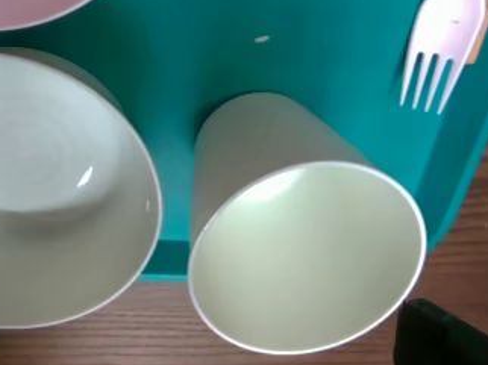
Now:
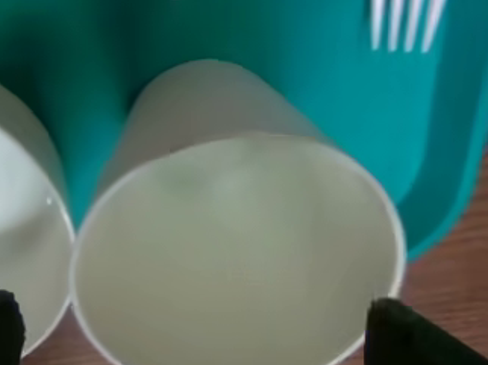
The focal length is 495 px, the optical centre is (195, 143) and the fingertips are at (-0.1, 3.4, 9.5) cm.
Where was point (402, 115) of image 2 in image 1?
[408, 156]
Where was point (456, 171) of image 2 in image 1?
[443, 205]
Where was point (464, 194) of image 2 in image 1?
[445, 225]
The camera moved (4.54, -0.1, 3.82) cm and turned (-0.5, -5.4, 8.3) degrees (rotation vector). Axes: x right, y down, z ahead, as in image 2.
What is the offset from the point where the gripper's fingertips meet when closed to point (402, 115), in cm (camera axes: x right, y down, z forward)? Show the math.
Match in image 1: (408, 156)
Lens distortion: small
Corrected for the turn = (408, 156) rotated by (0.5, 5.4, -8.3) degrees = (465, 116)
Parallax in x = 465 − 402 = 63 px
Pixels from centre = 465 − 195 = 270 px
Depth = (focal length × move right − pixels from centre × move ahead) / parallax = (495 × 4.54 − 270 × 3.82) / 63 = (2247.3 − 1031.4) / 63 = 1215.9 / 63 = 19.3 cm
Right of the camera = (x − centre x) × depth / focal length = (402 − 195) × 19.3 / 495 = 8.1 cm
Down from the camera = (y − centre y) × depth / focal length = (115 − 143) × 19.3 / 495 = -1.1 cm
From the fingertips = (right, down, depth) − fingertips = (8.1, -1.1, 19.3) − (-0.1, 3.4, 9.5) = (8.2, -4.5, 9.8) cm
Between the fingers? no
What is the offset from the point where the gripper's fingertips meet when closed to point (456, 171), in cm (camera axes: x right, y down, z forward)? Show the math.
Match in image 1: (443, 205)
Lens distortion: small
Corrected for the turn = (443, 205) rotated by (0.5, 5.4, -8.3) degrees = (511, 162)
Parallax in x = 511 − 456 = 55 px
Pixels from centre = 511 − 195 = 316 px
Depth = (focal length × move right − pixels from centre × move ahead) / parallax = (495 × 4.54 − 316 × 3.82) / 55 = (2247.3 − 1207.12) / 55 = 1040.18 / 55 = 18.9 cm
Right of the camera = (x − centre x) × depth / focal length = (456 − 195) × 18.9 / 495 = 10.0 cm
Down from the camera = (y − centre y) × depth / focal length = (171 − 143) × 18.9 / 495 = 1.1 cm
From the fingertips = (right, down, depth) − fingertips = (10.0, 1.1, 18.9) − (-0.1, 3.4, 9.5) = (10.1, -2.3, 9.4) cm
Between the fingers? no
